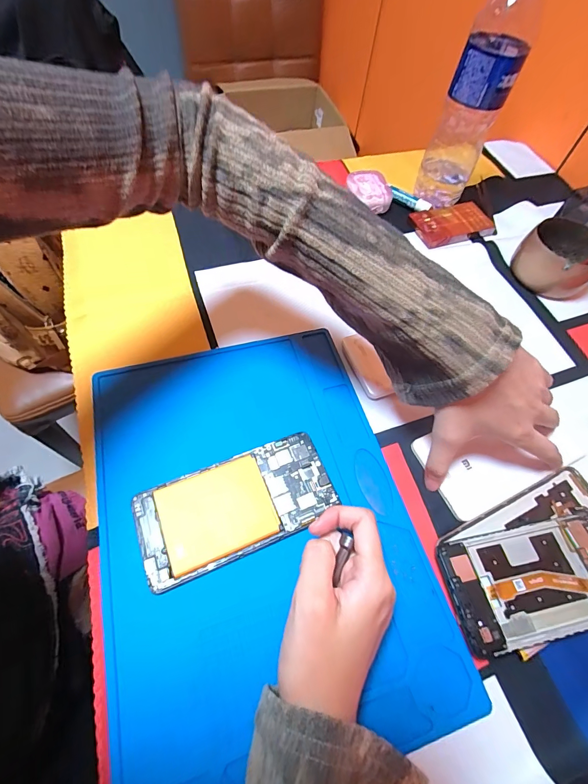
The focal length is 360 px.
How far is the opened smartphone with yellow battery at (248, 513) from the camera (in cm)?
27.7
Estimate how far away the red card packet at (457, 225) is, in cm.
46.9
